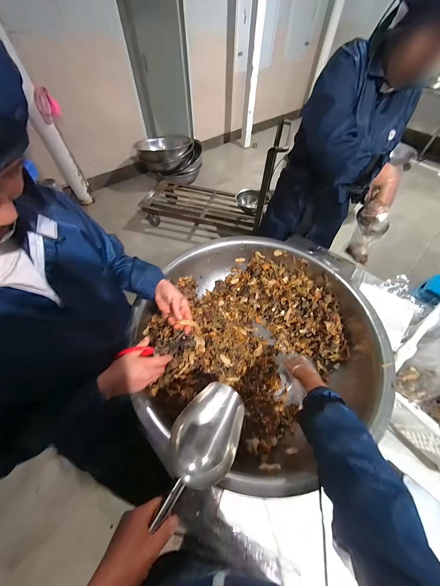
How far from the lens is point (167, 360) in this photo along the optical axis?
0.476 metres

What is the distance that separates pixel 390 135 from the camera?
0.797 metres

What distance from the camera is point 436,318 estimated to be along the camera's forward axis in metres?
0.665

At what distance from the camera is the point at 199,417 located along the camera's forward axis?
433 millimetres

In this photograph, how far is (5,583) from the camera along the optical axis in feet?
3.219

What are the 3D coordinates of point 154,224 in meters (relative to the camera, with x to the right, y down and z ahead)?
(-0.794, -0.832, 2.466)

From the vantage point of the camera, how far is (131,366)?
1.428ft

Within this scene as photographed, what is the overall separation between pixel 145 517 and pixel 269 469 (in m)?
0.263

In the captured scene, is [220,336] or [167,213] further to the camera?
[167,213]

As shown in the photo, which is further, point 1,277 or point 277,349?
point 277,349

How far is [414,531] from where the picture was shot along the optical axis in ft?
0.803

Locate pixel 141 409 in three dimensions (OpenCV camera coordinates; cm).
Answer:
(-18.3, 27.2, 47.6)

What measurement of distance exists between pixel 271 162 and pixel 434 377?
1.578 meters

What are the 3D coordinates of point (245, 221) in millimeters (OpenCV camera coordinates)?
(270, -765, 2168)

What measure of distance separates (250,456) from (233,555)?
0.690ft

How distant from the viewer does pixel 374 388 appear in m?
0.539

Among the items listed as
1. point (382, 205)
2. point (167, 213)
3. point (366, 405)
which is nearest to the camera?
point (366, 405)

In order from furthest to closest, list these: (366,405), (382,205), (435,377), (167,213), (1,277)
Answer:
(167,213)
(382,205)
(435,377)
(366,405)
(1,277)

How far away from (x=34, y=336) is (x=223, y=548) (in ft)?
2.050

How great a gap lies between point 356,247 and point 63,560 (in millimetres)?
2187

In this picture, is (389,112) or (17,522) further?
(17,522)

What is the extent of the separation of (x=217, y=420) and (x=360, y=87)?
109.0cm

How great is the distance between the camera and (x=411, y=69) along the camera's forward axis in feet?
1.997
